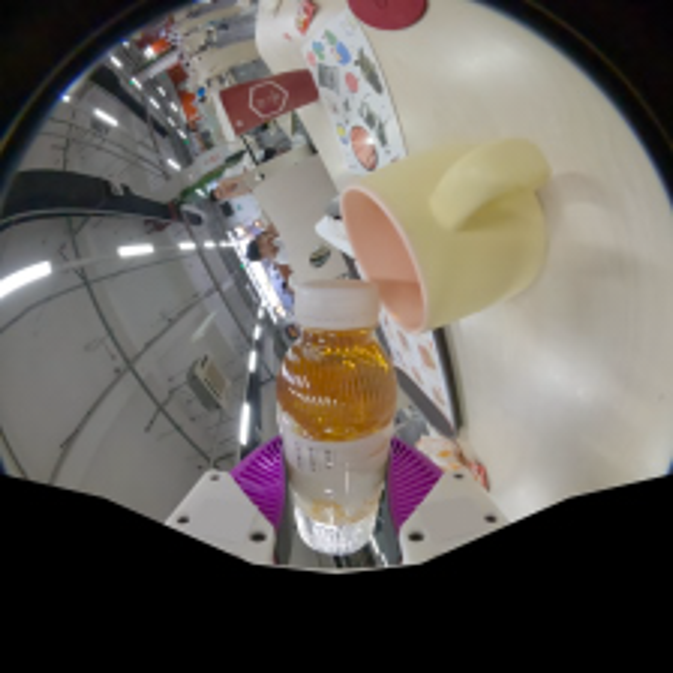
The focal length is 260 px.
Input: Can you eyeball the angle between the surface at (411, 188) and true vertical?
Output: about 8°
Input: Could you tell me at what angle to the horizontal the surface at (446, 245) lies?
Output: about 82°
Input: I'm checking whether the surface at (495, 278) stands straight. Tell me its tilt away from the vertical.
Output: about 4°
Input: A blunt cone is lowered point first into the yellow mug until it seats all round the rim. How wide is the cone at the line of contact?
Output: about 0.08 m
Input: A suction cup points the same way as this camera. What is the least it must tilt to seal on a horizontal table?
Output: about 87°
